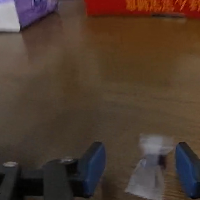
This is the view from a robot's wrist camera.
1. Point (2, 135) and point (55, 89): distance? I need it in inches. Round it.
I'd say 3 inches.
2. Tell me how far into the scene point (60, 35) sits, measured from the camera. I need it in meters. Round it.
0.42 meters, roughly.
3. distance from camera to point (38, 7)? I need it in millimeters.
507 millimeters or so.
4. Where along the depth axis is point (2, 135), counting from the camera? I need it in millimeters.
Close to 231 millimeters.
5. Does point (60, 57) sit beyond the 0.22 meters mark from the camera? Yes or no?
yes
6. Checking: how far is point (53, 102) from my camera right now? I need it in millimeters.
I'd estimate 261 millimeters.
